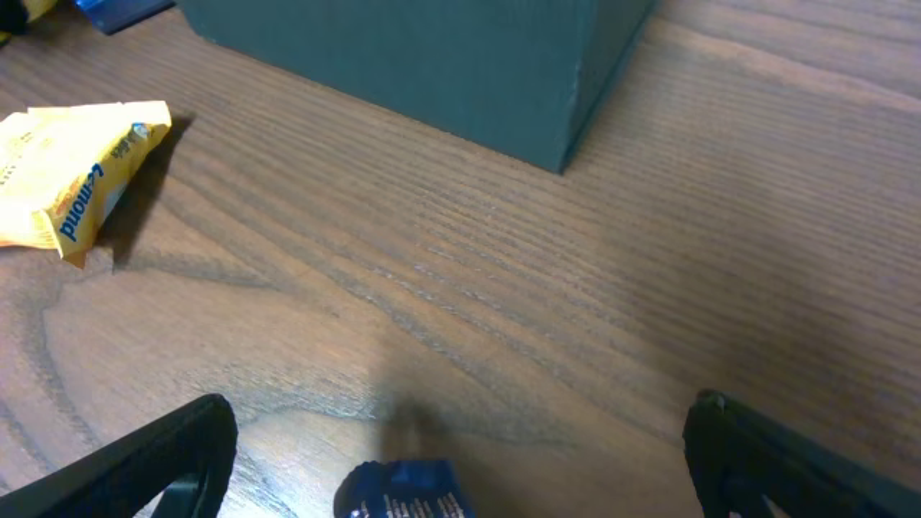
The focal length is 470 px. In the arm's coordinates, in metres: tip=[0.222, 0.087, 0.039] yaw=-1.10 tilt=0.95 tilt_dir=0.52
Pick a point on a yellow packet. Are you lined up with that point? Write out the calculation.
Yellow packet: pixel (75, 150)
Going straight down, the gripper lands at: (467, 458)
Offset right in the picture: about -0.147 m
Offset up in the picture: about 0.104 m
Picture right, in the arm's axes = (cos(yaw), sin(yaw)) = (cos(-1.10), sin(-1.10)) = (0.454, -0.891)
Picture up, in the arm's axes = (-sin(yaw), cos(yaw)) = (0.891, 0.454)
Move = offset right * picture right + offset up * picture up = -0.147 * (0.454, -0.891) + 0.104 * (0.891, 0.454) = (0.026, 0.178) m
New position = tip + move = (0.222, 0.087) + (0.026, 0.178) = (0.248, 0.265) m
Distance to move = sqrt(0.026^2 + 0.178^2) = 0.180 m
Lined up (within 0.02 m)? 0.180 >= 0.02, so no
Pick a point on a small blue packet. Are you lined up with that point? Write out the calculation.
Small blue packet: pixel (405, 488)
Going straight down, the gripper lands at: (467, 458)
Offset right in the picture: about -0.016 m
Offset up in the picture: about -0.009 m
Picture right, in the arm's axes = (cos(yaw), sin(yaw)) = (cos(-1.10), sin(-1.10)) = (0.454, -0.891)
Picture up, in the arm's axes = (-sin(yaw), cos(yaw)) = (0.891, 0.454)
Move = offset right * picture right + offset up * picture up = -0.016 * (0.454, -0.891) + (-0.009) * (0.891, 0.454) = (-0.015, 0.010) m
New position = tip + move = (0.222, 0.087) + (-0.015, 0.010) = (0.207, 0.097) m
Distance to move = sqrt((-0.015)^2 + 0.010^2) = 0.018 m
Lined up (within 0.02 m)? 0.018 < 0.02, so yes
